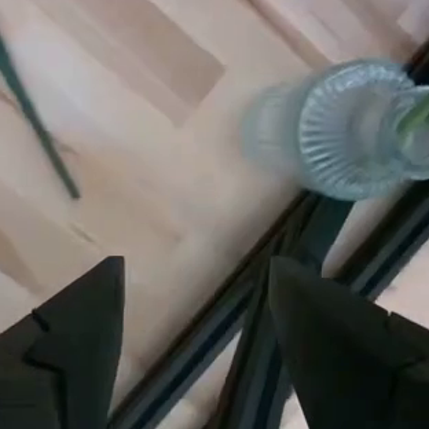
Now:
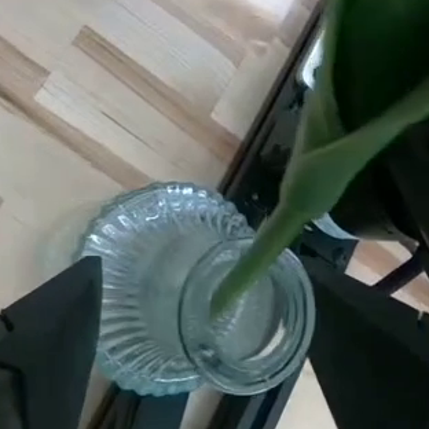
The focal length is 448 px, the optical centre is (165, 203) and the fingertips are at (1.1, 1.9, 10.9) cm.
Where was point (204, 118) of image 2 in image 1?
[390, 22]
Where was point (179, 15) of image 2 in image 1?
out of view
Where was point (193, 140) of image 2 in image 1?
[377, 40]
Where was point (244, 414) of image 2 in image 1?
[395, 235]
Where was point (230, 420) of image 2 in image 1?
[383, 237]
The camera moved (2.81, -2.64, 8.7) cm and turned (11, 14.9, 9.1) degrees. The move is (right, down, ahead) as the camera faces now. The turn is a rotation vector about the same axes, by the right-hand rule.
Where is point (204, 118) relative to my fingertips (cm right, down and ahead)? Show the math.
In image 1: (390, 22)
Lens distortion: small, but there's too little parallax to triangulate reliably
Estimated depth ~ 23.1 cm
Right of the camera = (x - centre x) * depth / focal length = (204 - 165) * 23.1 / 448 = 2.0 cm
Down from the camera = (y - centre y) * depth / focal length = (118 - 203) * 23.1 / 448 = -4.4 cm
From the fingertips = (right, down, depth) - fingertips = (2.0, -4.4, 23.1) - (1.1, 1.9, 10.9) = (0.9, -6.3, 12.2) cm
Between the fingers? no
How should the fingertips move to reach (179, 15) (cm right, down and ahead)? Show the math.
In image 1: out of view, so can't triangulate
Estimated depth ~ 23.1 cm
Right of the camera = (x - centre x) * depth / focal length = (179 - 165) * 23.1 / 448 = 0.7 cm
Down from the camera = (y - centre y) * depth / focal length = (15 - 203) * 23.1 / 448 = -9.7 cm
From the fingertips = (right, down, depth) - fingertips = (0.7, -9.7, 23.1) - (1.1, 1.9, 10.9) = (-0.4, -11.6, 12.2) cm
Between the fingers? no
